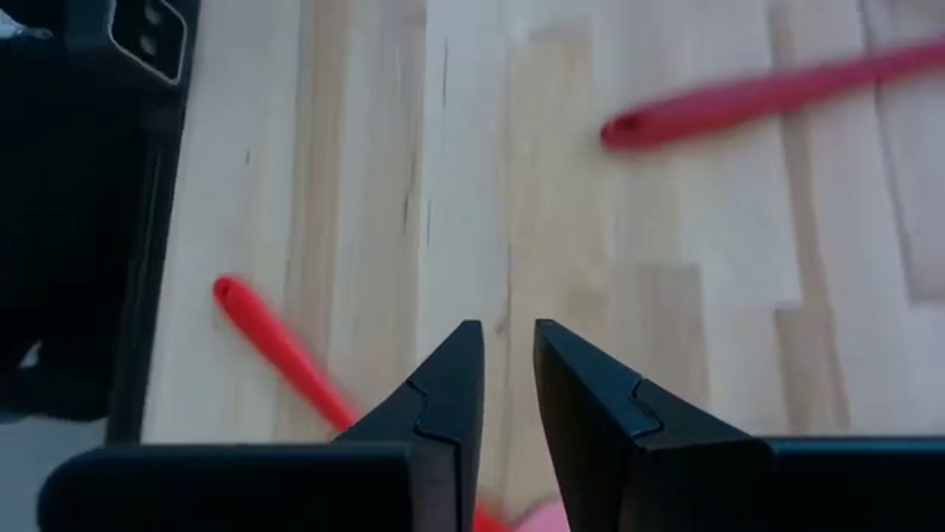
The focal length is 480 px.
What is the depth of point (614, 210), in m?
0.232
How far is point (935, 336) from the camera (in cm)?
20.4
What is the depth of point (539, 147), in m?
0.243
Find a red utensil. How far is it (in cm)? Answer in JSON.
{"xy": [719, 105], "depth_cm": 22.2}
